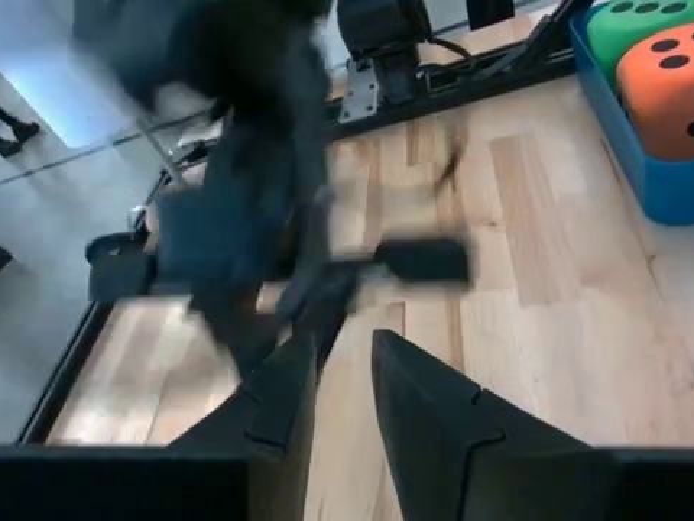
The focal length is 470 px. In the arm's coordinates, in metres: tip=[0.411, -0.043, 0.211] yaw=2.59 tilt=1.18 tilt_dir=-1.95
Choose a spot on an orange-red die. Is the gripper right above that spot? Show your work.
Orange-red die: pixel (688, 74)
Going straight down, the gripper lands: below the image
Gap right in the image ≈ 0.226 m
Gap up in the image ≈ 0.263 m
Image right, in the arm's axes = (cos(yaw), sin(yaw)) = (cos(2.59), sin(2.59)) = (-0.852, 0.524)
Image up, in the arm's axes = (-sin(yaw), cos(yaw)) = (-0.524, -0.852)
Move = gap right * image right + gap up * image up = 0.226 * (-0.852, 0.524) + 0.263 * (-0.524, -0.852) = (-0.330, -0.106) m
Target = tip + move = (0.411, -0.043) + (-0.330, -0.106) = (0.081, -0.149) m
Length of the move = sqrt((-0.330)^2 + (-0.106)^2) = 0.347 m
Lined up (within 0.02 m)? 0.347 >= 0.02, so no
